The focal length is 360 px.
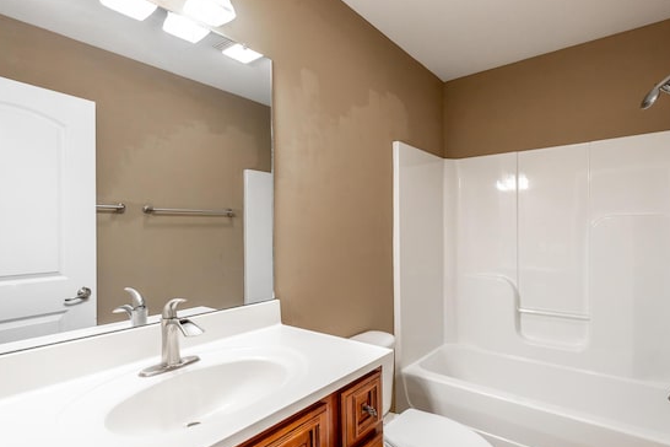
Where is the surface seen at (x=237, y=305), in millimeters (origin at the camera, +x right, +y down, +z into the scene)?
(-357, 303, 1350)

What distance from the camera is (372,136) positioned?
6.67 ft

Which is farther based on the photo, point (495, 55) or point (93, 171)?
point (495, 55)

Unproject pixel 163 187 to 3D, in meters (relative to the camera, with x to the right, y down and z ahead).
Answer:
(-0.55, -0.12, 1.20)

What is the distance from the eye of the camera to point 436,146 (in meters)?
2.72

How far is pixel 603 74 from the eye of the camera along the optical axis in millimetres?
2188

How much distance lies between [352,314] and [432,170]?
126cm

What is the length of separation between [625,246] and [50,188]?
107 inches

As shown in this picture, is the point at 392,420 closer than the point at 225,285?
No

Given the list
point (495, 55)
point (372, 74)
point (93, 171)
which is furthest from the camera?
point (495, 55)

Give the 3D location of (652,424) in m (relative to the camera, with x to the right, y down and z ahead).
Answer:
(1.73, 1.10, 1.88)

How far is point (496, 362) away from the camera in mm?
2461

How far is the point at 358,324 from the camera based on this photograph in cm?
190

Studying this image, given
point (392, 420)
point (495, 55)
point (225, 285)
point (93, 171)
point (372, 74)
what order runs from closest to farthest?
point (93, 171) → point (225, 285) → point (392, 420) → point (372, 74) → point (495, 55)

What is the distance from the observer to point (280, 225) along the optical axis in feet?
4.96

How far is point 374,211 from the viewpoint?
2036mm

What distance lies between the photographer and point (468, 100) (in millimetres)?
2744

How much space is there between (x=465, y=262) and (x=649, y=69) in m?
1.58

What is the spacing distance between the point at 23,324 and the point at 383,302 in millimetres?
1584

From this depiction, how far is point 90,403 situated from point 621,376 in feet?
8.61

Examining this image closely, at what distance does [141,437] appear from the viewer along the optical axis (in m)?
0.66

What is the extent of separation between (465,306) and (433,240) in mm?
577

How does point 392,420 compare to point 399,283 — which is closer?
point 392,420
